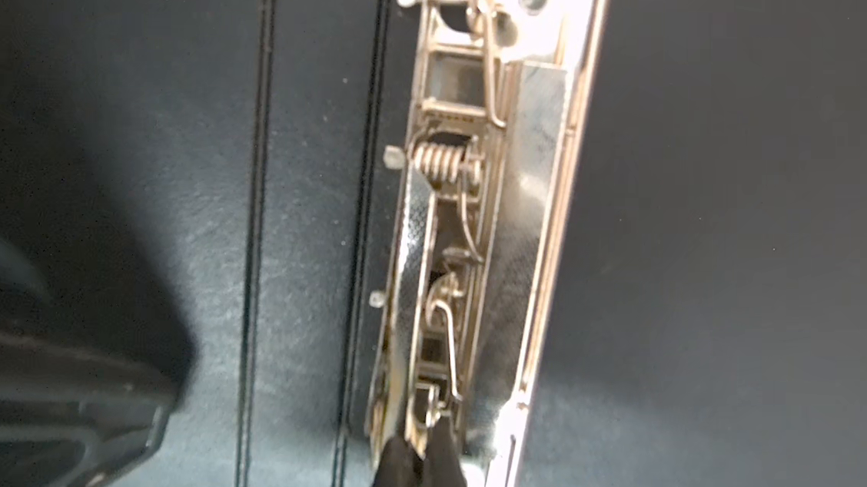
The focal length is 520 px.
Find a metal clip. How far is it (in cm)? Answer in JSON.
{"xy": [511, 7], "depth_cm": 8.4}
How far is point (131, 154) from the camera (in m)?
0.093
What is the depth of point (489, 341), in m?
0.094
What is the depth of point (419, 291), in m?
0.092
